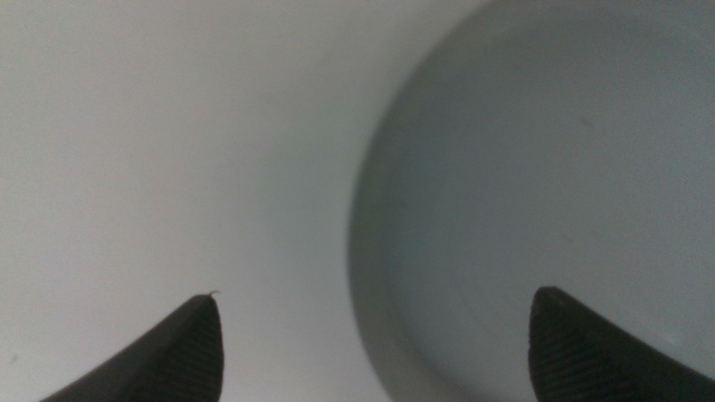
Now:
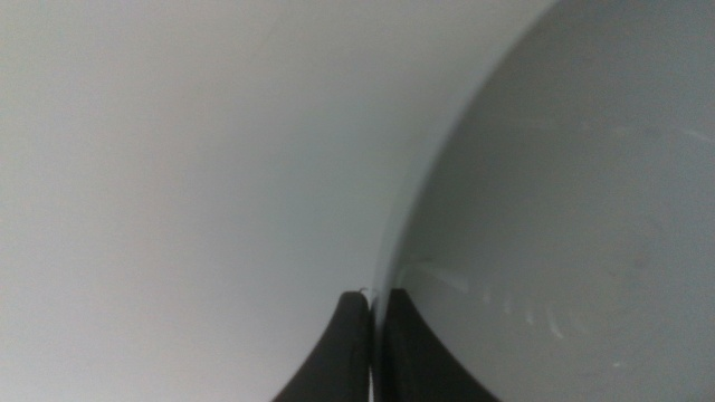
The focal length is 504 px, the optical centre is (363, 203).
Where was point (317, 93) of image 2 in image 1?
[374, 98]
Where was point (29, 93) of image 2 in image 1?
[125, 90]
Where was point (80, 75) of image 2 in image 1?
[171, 76]
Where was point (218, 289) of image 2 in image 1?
[276, 273]
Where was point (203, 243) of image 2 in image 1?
[266, 230]
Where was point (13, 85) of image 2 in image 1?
[111, 83]
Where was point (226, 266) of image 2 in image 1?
[284, 251]
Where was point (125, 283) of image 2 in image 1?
[195, 264]
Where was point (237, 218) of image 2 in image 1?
[297, 208]
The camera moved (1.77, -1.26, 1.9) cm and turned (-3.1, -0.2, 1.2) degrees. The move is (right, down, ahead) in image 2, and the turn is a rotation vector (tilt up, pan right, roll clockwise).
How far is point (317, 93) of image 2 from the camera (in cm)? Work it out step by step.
Match in image 1: (374, 98)
Lens distortion: small
Without the rotation = (374, 98) rotated by (3.1, 0.2, -1.2) degrees = (373, 69)
Parallax in x = 373 − 317 = 56 px
Pixels from centre = 373 − 363 = 10 px
Depth = (focal length × move right − pixels from centre × move ahead) ÷ parallax = (504 × 1.77 − 10 × 1.9) ÷ 56 = (892.08 − 19) ÷ 56 = 873.08 ÷ 56 = 15.6 cm
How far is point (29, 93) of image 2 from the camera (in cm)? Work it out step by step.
Match in image 1: (125, 90)
Lens distortion: small
Without the rotation = (125, 90) rotated by (3.1, 0.2, -1.2) degrees = (121, 66)
Parallax in x = 121 − 29 = 92 px
Pixels from centre = 121 − 363 = -242 px
Depth = (focal length × move right − pixels from centre × move ahead) ÷ parallax = (504 × 1.77 − (-242) × 1.9) ÷ 92 = (892.08 − (-459.8)) ÷ 92 = 1351.88 ÷ 92 = 14.7 cm
